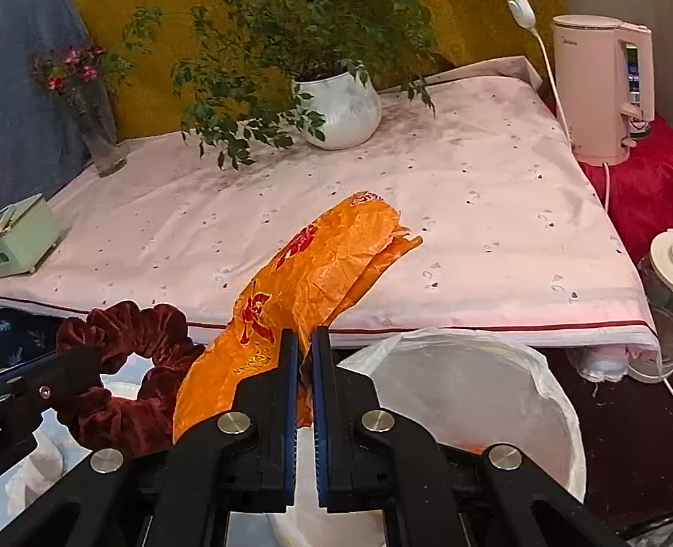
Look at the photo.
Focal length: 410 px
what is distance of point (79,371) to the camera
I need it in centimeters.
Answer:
~14.2 centimeters
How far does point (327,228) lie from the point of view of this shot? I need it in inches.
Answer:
~5.9 inches
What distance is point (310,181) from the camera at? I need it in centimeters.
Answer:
~63.8 centimeters
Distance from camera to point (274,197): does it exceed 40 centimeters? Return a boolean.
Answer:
true
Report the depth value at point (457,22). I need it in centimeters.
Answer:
~69.4 centimeters
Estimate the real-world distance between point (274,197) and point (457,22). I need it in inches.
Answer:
~20.8 inches
